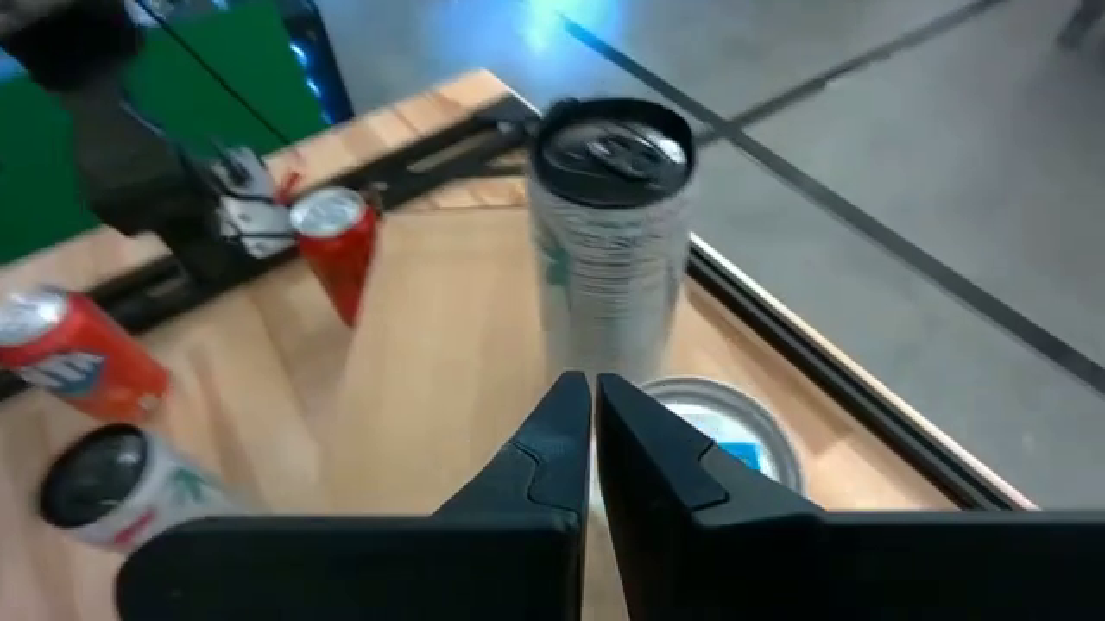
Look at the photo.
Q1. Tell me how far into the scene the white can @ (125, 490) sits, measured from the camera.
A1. about 0.272 meters

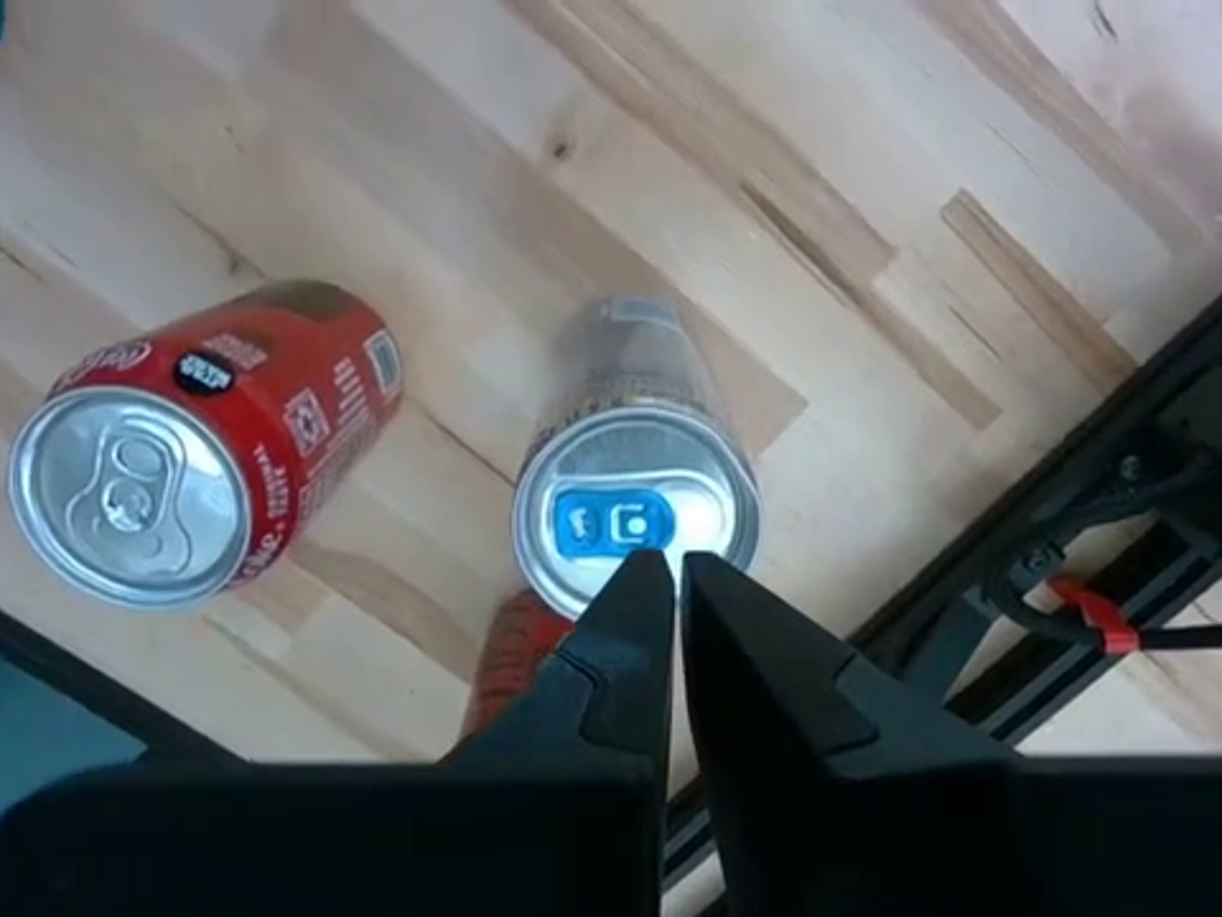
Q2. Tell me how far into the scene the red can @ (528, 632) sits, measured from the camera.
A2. about 0.290 meters

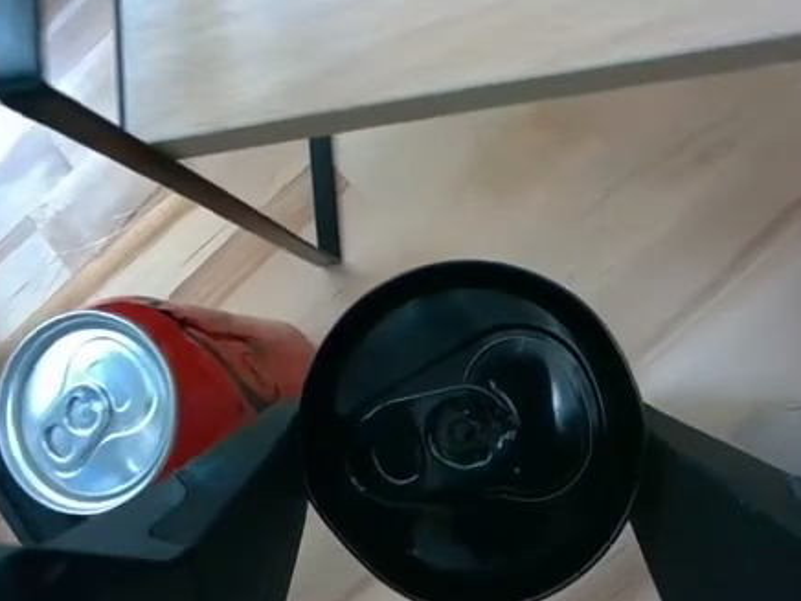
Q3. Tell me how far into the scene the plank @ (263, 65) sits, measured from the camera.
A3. about 0.128 meters

